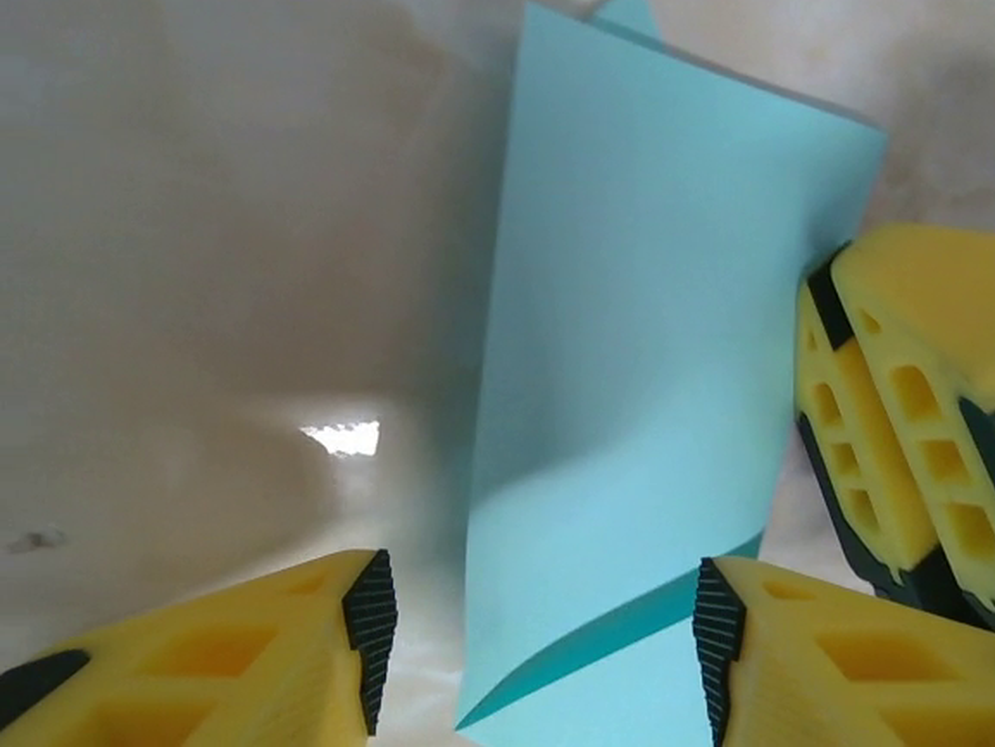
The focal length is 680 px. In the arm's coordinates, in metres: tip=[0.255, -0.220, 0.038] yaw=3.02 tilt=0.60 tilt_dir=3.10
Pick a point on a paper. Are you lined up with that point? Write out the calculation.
Paper: pixel (654, 351)
Where the gripper would land if lowered straight down: (461, 495)
Error right in the image ≈ 0.039 m
Error up in the image ≈ 0.017 m
Image right, in the arm's axes = (cos(yaw), sin(yaw)) = (cos(3.02), sin(3.02)) = (-0.993, 0.121)
Image up, in the arm's axes = (-sin(yaw), cos(yaw)) = (-0.121, -0.993)
Move = error right * image right + error up * image up = 0.039 * (-0.993, 0.121) + 0.017 * (-0.121, -0.993) = (-0.041, -0.012) m
Goal = tip + move = (0.255, -0.220) + (-0.041, -0.012) = (0.214, -0.232) m
Length of the move = sqrt((-0.041)^2 + (-0.012)^2) = 0.043 m
Lined up (within 0.02 m)? 0.043 >= 0.02, so no
